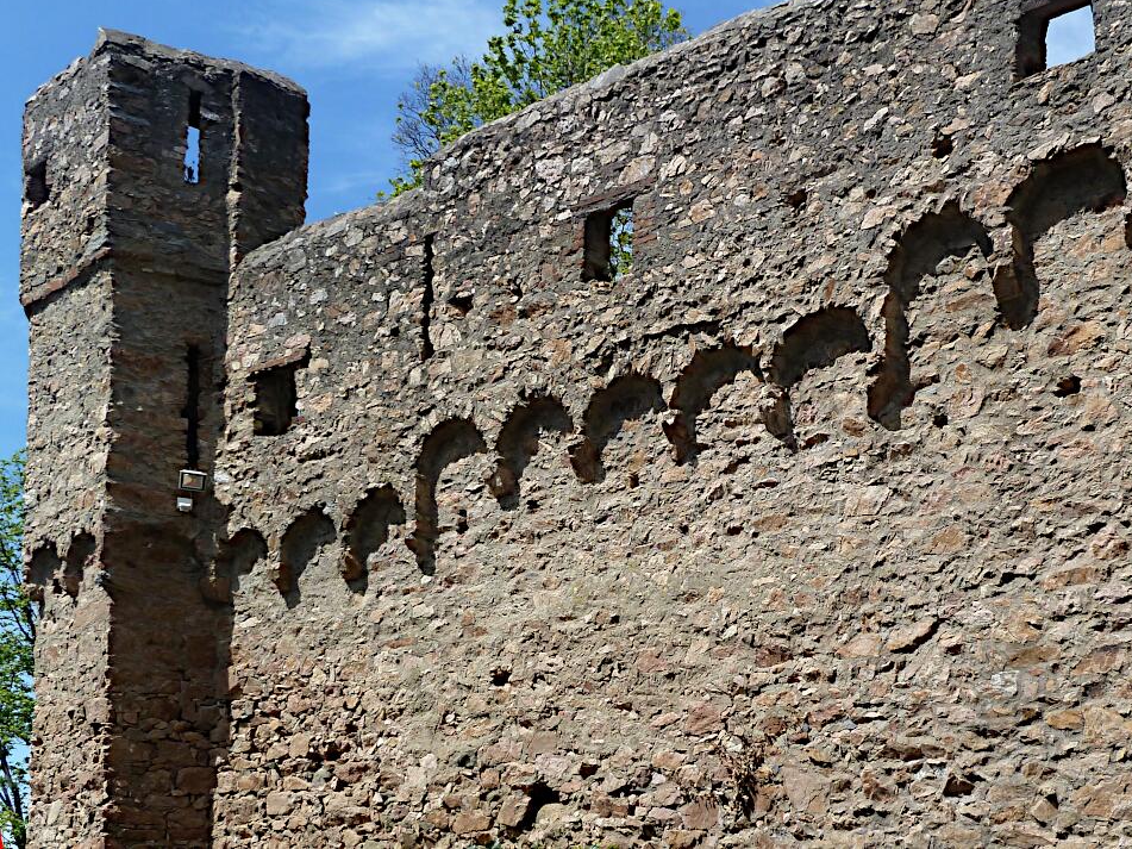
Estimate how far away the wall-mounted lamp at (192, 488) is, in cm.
1193.0
